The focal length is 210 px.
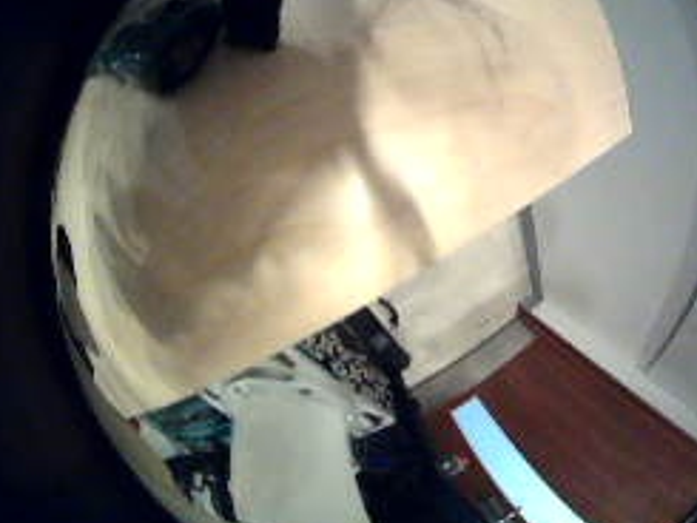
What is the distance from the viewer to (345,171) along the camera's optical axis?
70 millimetres

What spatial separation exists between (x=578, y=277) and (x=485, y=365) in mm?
807

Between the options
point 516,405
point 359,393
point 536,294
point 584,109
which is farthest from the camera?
point 536,294

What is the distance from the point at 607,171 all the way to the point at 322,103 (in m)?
0.78

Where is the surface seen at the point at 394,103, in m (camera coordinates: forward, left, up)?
(0.060, -0.011, 0.053)

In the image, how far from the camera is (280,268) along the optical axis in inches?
3.32

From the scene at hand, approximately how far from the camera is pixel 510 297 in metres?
1.07

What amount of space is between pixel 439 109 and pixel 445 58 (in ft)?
0.07

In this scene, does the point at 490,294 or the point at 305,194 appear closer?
the point at 305,194

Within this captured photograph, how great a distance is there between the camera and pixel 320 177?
7.1 cm

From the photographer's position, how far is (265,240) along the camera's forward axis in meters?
0.08

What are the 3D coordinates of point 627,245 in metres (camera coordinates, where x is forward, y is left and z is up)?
(0.281, -0.852, 0.007)

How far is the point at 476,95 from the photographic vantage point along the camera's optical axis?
5.6 centimetres

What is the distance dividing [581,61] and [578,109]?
3.6 cm

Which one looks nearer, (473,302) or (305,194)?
(305,194)

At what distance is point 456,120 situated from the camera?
0.200 feet

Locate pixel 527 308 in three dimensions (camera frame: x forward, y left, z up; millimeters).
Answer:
(1047, -1112, -360)

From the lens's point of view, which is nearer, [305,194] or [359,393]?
[305,194]

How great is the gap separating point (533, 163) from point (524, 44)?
2.41 inches

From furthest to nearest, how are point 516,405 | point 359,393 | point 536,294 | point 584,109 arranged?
1. point 536,294
2. point 516,405
3. point 359,393
4. point 584,109

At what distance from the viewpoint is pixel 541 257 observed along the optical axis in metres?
0.80

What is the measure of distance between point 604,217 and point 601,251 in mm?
161

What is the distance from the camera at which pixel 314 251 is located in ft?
0.27
